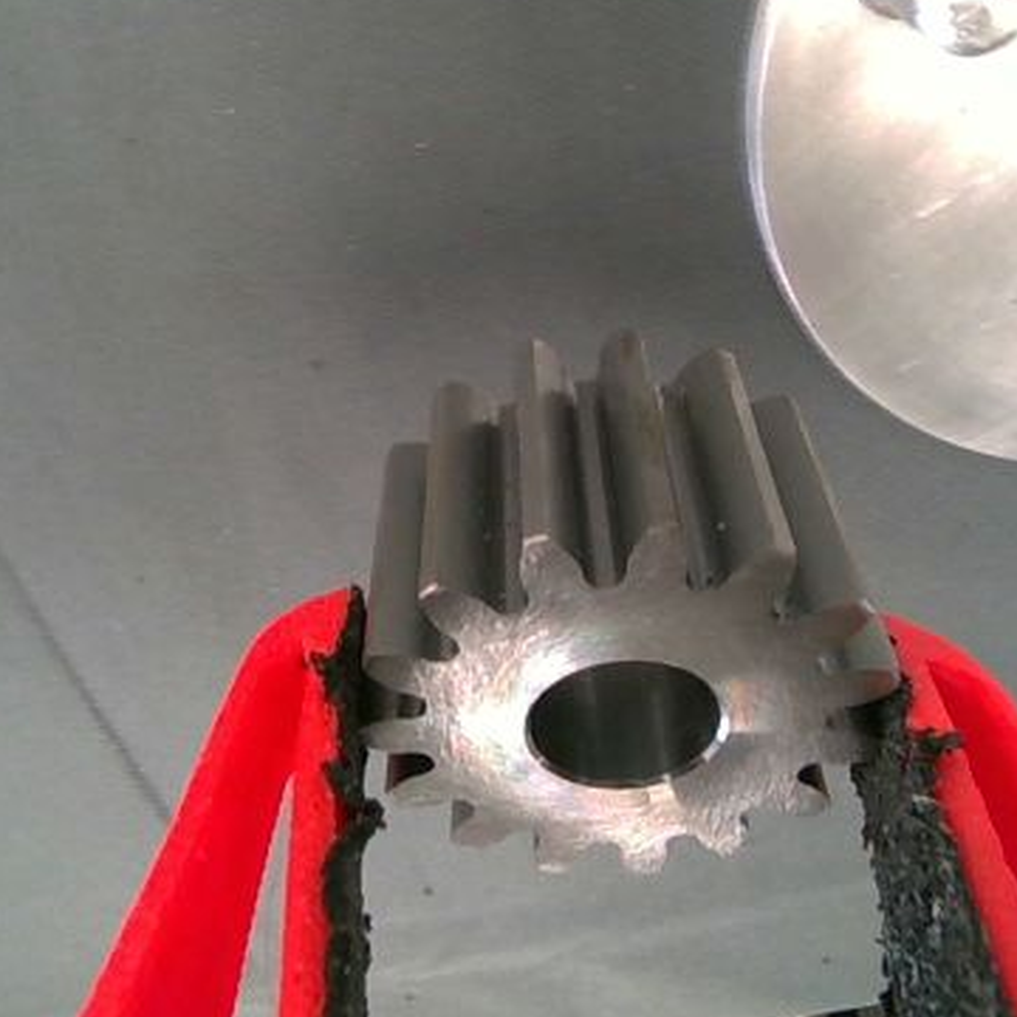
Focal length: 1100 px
How wide is the gear at x=569, y=605 where the fingers would close on it? I need it in metres. Return JSON. Answer: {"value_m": 0.039}
What's the distance from my viewpoint to the gear at x=569, y=605? I need it in metres. Return JSON. Answer: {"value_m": 0.080}
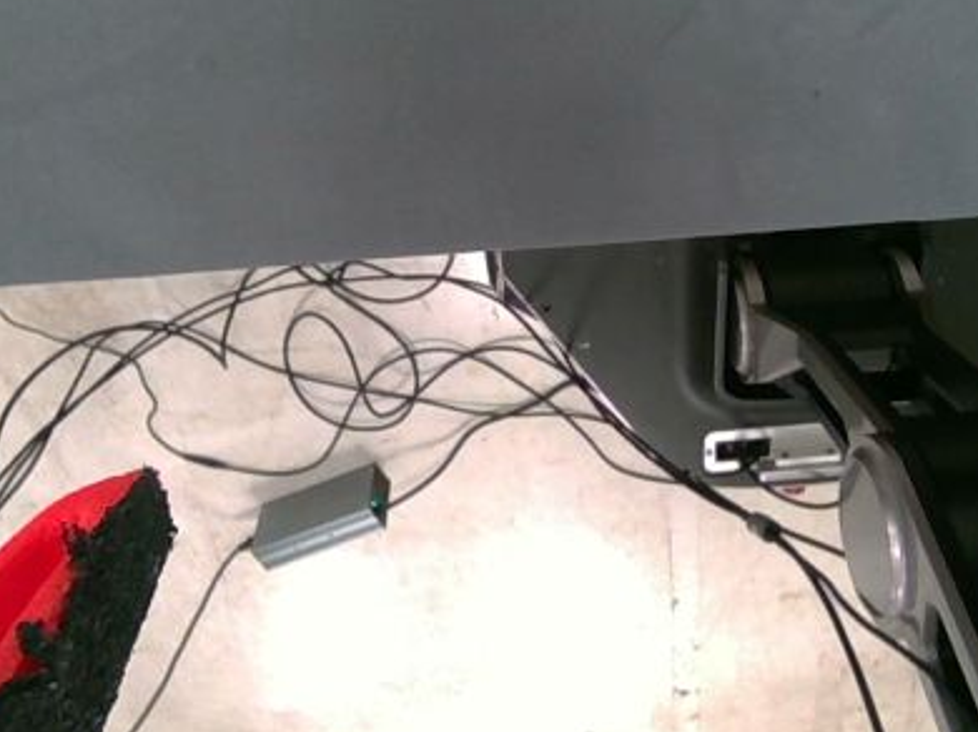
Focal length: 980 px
How wide is the small grey box where the fingers would close on it? I need it in metres. Return JSON. Answer: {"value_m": 0.098}
What's the distance from my viewpoint to the small grey box? I need it in metres. Return JSON. Answer: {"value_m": 1.447}
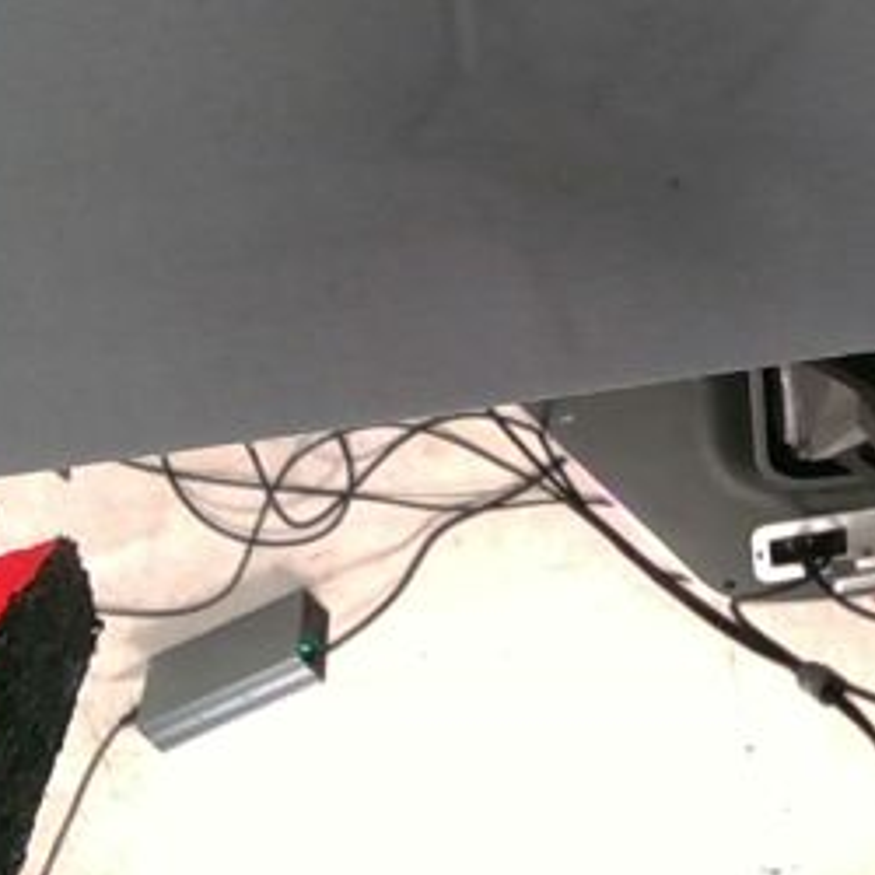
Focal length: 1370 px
What's the distance from my viewpoint to the small grey box? I need it in metres. Return JSON. Answer: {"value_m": 1.415}
